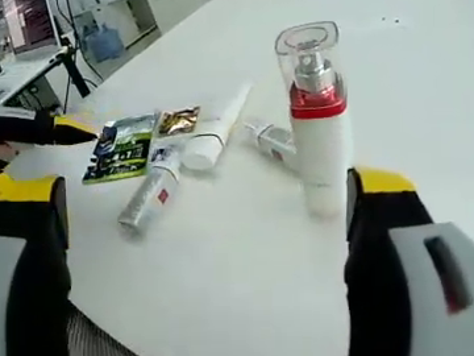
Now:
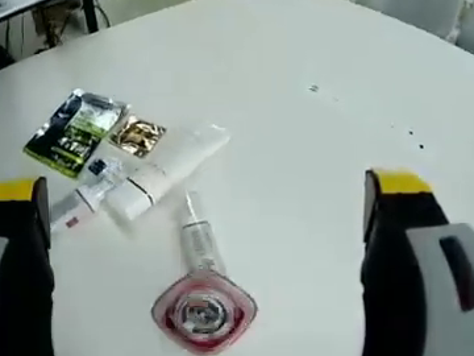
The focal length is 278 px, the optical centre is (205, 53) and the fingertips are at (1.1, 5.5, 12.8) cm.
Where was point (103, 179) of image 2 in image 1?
[171, 153]
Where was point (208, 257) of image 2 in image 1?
[289, 141]
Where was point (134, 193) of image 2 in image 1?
[204, 140]
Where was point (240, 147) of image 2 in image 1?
[263, 84]
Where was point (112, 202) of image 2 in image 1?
[189, 161]
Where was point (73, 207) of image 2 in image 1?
[157, 181]
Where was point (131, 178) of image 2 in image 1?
[193, 135]
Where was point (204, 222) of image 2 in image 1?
[270, 124]
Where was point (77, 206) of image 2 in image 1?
[160, 177]
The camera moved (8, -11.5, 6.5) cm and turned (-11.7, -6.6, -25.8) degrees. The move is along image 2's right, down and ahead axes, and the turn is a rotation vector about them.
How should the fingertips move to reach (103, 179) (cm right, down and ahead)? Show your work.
Same point in image 1: (171, 153)
Lens distortion: too large to triangulate
Estimated depth ≈ 28.4 cm
Right of the camera ≈ -11.9 cm
Down from the camera ≈ 14.8 cm
Offset = (right, down, depth) - fingertips = (-11.9, 14.8, 28.4) - (1.1, 5.5, 12.8) = (-13.0, 9.3, 15.6) cm
Would closing now pinch that exact spot? no
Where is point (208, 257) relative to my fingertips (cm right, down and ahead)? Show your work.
Same point in image 1: (289, 141)
Lens distortion: too large to triangulate
Estimated depth ≈ 20.3 cm
Right of the camera ≈ 0.3 cm
Down from the camera ≈ 18.7 cm
Offset = (right, down, depth) - fingertips = (0.3, 18.7, 20.3) - (1.1, 5.5, 12.8) = (-0.8, 13.2, 7.5) cm
Would closing now pinch that exact spot? no
